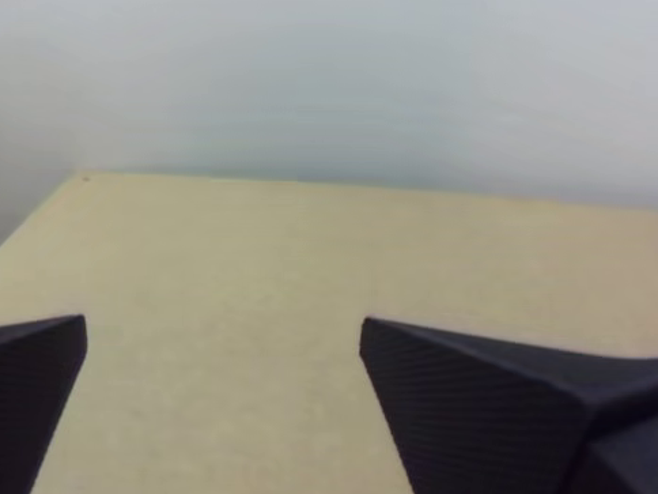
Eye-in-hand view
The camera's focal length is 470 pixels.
Input: Estimate how far from the lens the surface at x=44, y=302 is.
Output: 318 millimeters
Input: Camera-to-surface at x=215, y=361 range?
Output: 301 millimeters
Input: Depth estimate for the surface at x=568, y=294, please.
Output: 423 millimeters
Input: Can you estimate how far the surface at x=568, y=294 is from the surface at x=123, y=6?
Output: 585 millimeters
Input: Could you estimate how far the surface at x=298, y=335 is from the camera?
Output: 337 millimeters
Input: For this image, determine the depth of the surface at x=536, y=34.
Output: 562 millimeters
Input: If I'm looking through this camera, how far away is the surface at x=123, y=6?
Output: 465 millimeters
